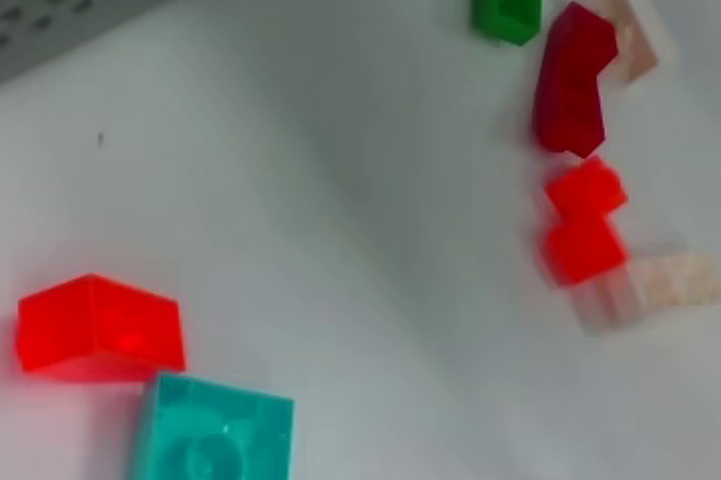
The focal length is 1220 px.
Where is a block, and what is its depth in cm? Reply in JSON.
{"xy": [215, 444], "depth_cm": 25.7}
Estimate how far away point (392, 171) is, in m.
0.317
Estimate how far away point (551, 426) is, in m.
0.305
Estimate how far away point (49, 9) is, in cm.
23.9
